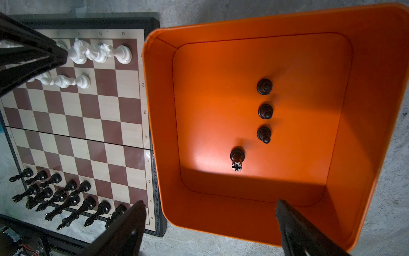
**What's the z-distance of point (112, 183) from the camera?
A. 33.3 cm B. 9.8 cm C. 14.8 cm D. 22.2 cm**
D. 22.2 cm

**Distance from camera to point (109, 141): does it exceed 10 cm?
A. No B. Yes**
B. Yes

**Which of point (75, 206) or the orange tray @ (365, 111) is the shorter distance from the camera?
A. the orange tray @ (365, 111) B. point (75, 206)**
A. the orange tray @ (365, 111)

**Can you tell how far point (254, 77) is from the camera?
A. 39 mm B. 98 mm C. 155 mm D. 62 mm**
C. 155 mm

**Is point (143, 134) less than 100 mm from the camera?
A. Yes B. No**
B. No

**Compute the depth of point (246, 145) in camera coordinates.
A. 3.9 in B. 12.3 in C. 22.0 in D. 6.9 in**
D. 6.9 in

